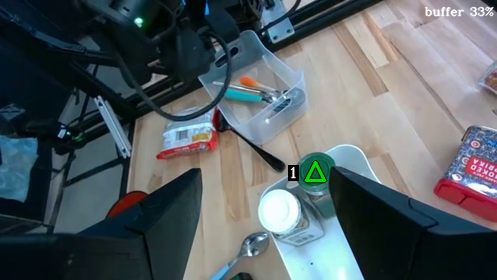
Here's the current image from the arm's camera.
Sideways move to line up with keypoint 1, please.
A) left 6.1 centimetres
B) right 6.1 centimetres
B) right 6.1 centimetres
